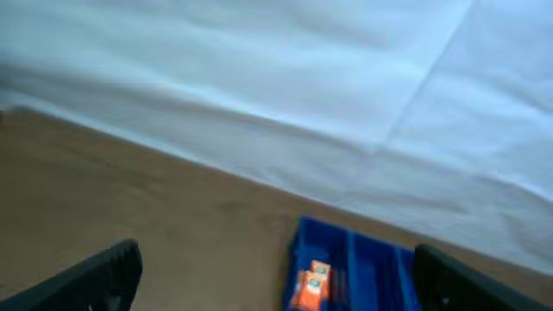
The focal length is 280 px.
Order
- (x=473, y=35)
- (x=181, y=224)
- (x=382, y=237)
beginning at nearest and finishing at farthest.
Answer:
(x=473, y=35) → (x=181, y=224) → (x=382, y=237)

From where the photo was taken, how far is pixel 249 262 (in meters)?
0.529

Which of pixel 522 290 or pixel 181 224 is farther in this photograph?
pixel 522 290

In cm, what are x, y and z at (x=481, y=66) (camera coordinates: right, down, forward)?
(34.5, -14.8, 45.5)

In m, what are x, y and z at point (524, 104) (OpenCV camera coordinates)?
(0.442, -0.091, 0.484)

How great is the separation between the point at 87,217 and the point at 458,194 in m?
0.762

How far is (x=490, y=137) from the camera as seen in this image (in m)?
0.531

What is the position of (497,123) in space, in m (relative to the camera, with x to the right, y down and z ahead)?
(0.417, -0.060, 0.512)

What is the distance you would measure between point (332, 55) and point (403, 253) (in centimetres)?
40.8

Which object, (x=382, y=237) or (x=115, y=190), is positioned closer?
(x=115, y=190)

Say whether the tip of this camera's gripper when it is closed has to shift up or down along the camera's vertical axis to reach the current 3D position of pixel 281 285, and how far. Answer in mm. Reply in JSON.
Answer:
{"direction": "down", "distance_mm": 203}

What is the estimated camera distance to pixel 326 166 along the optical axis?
624 mm

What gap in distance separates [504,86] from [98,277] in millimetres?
612

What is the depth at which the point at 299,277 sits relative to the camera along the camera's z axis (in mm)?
467

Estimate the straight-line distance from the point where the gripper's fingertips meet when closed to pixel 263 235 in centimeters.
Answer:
50.0

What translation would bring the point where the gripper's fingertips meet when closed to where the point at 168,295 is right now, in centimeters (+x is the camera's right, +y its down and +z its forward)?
(-16.6, 18.7, 34.8)

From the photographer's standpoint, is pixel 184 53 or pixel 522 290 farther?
pixel 522 290

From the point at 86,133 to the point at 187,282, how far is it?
415 mm

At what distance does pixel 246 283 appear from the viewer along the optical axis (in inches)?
19.60

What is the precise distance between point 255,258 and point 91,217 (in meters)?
0.308

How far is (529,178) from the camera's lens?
0.576m

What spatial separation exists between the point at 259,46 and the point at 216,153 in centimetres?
26.9

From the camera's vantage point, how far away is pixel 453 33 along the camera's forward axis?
0.431m

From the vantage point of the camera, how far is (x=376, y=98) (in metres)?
0.512

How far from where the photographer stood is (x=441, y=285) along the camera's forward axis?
0.247ft

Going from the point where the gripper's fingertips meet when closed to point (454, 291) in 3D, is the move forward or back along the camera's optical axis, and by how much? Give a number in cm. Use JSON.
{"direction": "back", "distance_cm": 2.7}

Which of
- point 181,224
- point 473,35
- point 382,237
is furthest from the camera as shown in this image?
point 382,237
